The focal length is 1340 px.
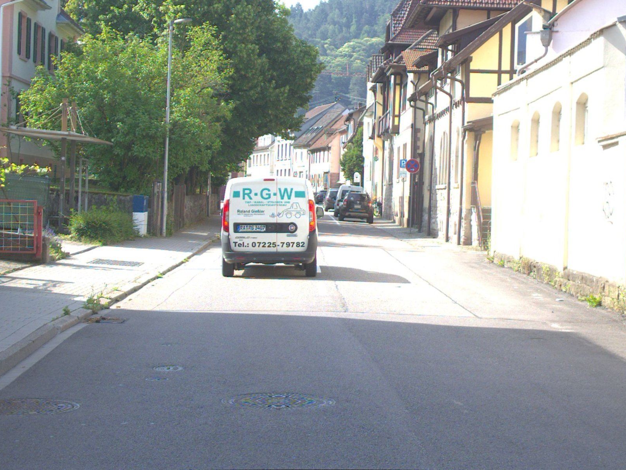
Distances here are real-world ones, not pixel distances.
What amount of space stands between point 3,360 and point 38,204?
1424cm

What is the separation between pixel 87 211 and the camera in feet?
115

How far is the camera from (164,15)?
176 ft

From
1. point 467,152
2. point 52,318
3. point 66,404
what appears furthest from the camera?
point 467,152

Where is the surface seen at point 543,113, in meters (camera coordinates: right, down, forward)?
(4.59, -2.41, 26.72)

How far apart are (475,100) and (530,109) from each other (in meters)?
14.3

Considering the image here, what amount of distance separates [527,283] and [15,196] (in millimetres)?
9663

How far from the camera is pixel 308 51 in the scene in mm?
56059

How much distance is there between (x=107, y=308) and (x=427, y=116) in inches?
1889

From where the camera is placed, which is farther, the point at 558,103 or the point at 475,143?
the point at 475,143

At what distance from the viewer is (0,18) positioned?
52682 millimetres

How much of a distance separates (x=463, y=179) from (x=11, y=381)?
35.4m

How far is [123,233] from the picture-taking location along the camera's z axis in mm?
34120

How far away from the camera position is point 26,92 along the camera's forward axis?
51915mm

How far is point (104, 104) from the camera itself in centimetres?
3970

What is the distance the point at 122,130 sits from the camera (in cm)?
4078

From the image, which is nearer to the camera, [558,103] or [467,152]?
[558,103]

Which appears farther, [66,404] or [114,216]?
[114,216]

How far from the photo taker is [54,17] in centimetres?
5882

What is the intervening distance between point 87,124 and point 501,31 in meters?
13.2

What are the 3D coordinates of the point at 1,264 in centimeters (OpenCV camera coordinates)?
(-488, 46, 2099)

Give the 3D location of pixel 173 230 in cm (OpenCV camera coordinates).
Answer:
(-415, -13, 3991)

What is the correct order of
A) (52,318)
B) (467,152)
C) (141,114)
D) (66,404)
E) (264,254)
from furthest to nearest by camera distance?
(467,152)
(141,114)
(264,254)
(52,318)
(66,404)
